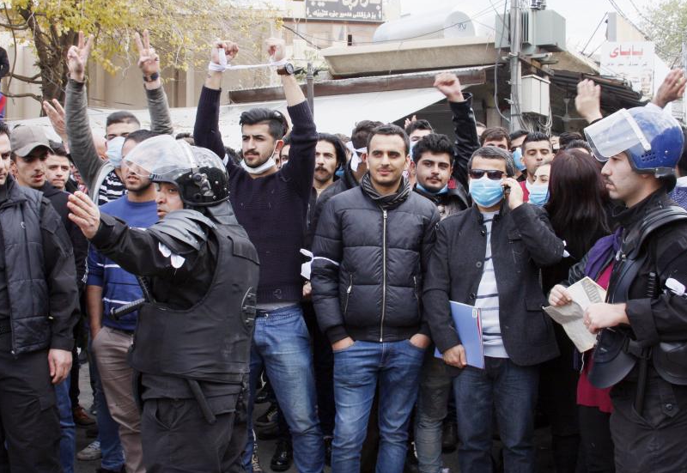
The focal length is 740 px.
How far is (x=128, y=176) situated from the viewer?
4287 millimetres

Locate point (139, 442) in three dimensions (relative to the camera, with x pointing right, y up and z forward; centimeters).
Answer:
(-118, -119, 428)

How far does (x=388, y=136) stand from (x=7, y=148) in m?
2.06

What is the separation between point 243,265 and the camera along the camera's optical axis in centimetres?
321

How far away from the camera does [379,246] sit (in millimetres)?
4081

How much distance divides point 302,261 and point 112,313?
1.42 meters

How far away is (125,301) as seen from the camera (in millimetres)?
4334

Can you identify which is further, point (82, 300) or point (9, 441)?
point (82, 300)

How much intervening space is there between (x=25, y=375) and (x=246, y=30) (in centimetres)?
1442

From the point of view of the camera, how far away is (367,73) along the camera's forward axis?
51.0 feet

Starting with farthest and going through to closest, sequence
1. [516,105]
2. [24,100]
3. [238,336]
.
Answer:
[24,100], [516,105], [238,336]

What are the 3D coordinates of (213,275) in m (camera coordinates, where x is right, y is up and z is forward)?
(-0.55, -0.17, 3.09)

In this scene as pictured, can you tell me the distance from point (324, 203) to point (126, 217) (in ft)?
3.89

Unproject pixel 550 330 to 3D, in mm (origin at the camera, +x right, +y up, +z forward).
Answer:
(1099, -502, 3935)

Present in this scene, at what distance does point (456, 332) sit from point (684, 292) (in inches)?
57.2

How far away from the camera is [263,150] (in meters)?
4.30

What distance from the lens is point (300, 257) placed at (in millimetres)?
4357

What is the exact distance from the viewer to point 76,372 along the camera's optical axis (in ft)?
18.3

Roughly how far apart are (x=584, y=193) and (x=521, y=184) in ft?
3.75

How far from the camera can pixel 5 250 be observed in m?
3.74

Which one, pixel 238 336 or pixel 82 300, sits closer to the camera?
pixel 238 336

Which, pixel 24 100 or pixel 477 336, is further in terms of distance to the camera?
pixel 24 100

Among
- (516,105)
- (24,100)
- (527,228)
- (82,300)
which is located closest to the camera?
(527,228)
